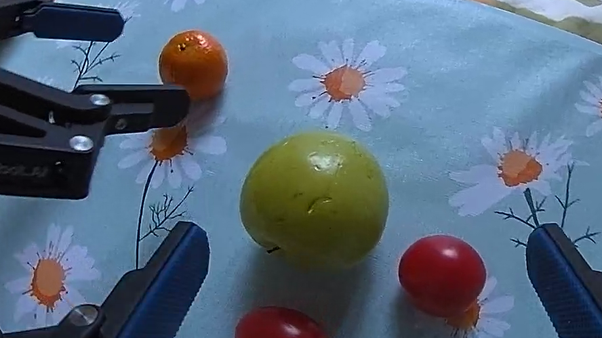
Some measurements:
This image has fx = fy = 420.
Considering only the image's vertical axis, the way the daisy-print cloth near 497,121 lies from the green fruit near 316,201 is up.
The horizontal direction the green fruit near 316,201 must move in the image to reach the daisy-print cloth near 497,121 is right.
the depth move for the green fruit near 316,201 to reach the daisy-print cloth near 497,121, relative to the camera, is farther
